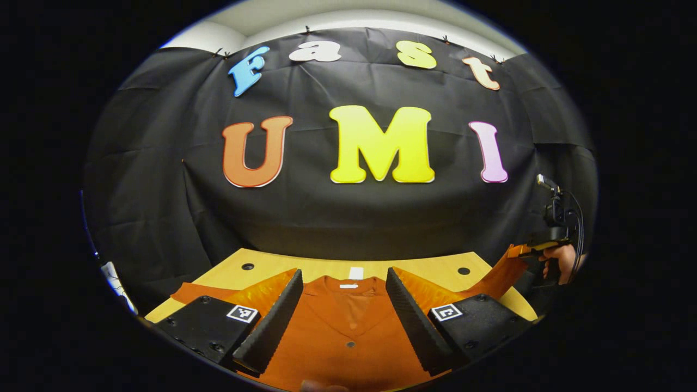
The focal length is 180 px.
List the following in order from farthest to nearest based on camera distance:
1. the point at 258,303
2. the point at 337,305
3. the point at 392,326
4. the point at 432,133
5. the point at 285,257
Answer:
the point at 285,257, the point at 432,133, the point at 337,305, the point at 392,326, the point at 258,303

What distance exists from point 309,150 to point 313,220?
283 mm

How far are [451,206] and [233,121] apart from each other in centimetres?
97.5

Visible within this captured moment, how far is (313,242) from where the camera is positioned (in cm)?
65.8

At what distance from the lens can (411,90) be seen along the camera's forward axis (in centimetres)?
52.0

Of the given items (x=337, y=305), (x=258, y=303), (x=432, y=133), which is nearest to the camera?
(x=258, y=303)

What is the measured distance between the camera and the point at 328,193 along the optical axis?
1.945 ft

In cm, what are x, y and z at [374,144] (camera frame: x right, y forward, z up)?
(9.4, 55.7, 21.4)

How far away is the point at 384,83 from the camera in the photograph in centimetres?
52.4

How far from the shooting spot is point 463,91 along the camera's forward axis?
497 millimetres

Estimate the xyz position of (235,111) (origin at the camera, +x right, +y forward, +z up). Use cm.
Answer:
(-49.1, 55.8, 43.9)

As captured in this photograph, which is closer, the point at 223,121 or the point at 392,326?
the point at 392,326

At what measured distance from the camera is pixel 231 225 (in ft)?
2.197

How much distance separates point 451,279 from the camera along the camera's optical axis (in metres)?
0.481

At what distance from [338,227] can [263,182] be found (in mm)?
340

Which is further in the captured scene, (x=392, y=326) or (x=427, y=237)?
(x=427, y=237)

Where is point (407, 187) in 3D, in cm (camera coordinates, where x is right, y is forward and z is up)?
(20.8, 57.1, 4.9)

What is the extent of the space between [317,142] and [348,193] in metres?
0.229

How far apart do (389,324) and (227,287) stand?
20.55 inches

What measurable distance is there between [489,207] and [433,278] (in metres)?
0.427

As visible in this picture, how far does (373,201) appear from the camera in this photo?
0.588 meters

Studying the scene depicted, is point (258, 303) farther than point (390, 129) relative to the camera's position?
No

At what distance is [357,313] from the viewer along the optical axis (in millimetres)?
369
